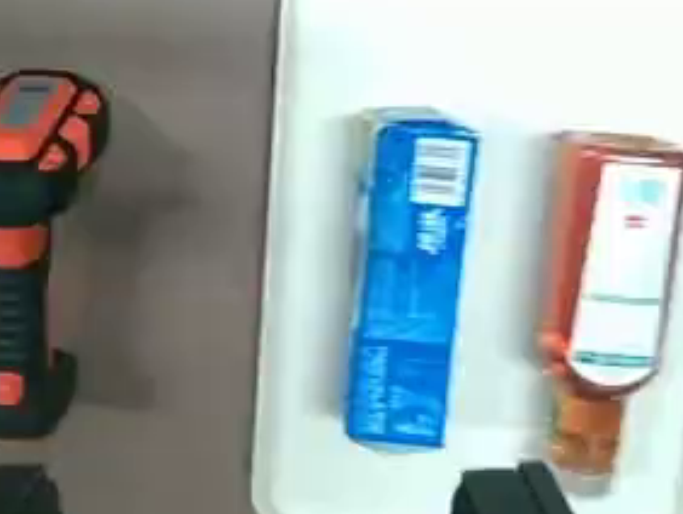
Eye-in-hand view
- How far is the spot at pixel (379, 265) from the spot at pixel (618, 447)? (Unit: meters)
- approximately 0.172 m
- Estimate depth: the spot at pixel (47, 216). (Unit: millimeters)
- approximately 450 mm
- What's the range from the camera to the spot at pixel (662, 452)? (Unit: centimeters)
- approximately 57.6 cm
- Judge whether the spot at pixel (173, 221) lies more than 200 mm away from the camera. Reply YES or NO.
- YES
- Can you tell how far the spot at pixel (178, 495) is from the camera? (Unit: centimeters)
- approximately 59.0 cm
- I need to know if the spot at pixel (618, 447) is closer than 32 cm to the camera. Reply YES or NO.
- NO
